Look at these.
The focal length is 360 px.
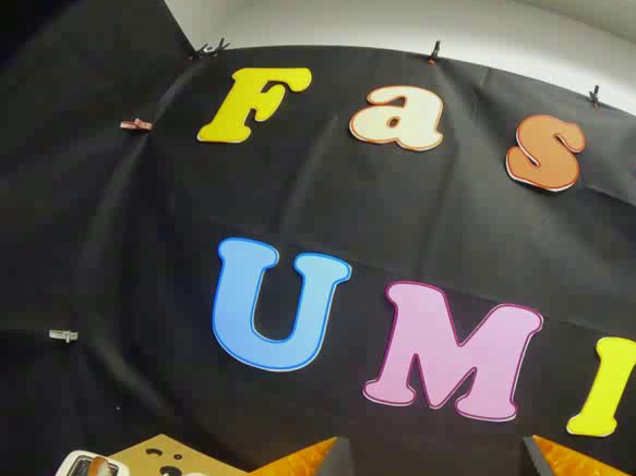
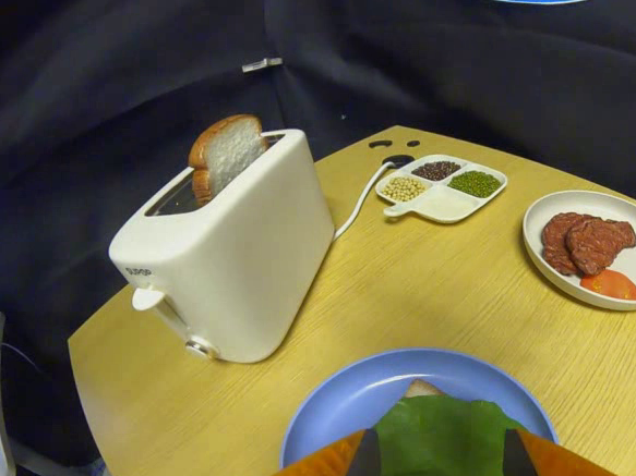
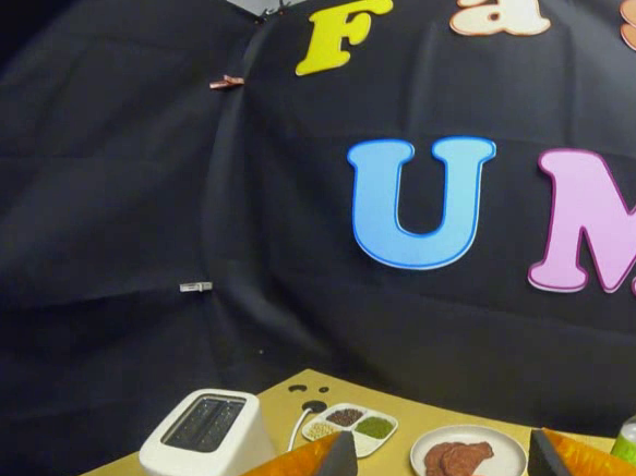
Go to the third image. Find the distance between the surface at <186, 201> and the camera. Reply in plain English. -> Estimated at 108.0cm.
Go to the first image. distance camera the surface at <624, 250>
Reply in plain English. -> It's 62.1cm away.
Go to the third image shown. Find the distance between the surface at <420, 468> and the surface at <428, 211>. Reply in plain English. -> Best guess: 56.9cm.
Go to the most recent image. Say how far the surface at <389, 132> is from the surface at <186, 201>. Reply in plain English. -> I get 65.9cm.
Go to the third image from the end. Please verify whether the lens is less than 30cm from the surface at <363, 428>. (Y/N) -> N
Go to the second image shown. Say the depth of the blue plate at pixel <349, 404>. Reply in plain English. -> Maybe 25.2cm.
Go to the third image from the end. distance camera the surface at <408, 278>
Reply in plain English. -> I'd say 74.5cm.
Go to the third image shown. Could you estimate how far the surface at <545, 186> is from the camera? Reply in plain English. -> About 56.5cm from the camera.
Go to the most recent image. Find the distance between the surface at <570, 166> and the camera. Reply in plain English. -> Looks like 53.2cm.
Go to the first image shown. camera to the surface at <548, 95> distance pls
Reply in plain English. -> It's about 78.7cm away.
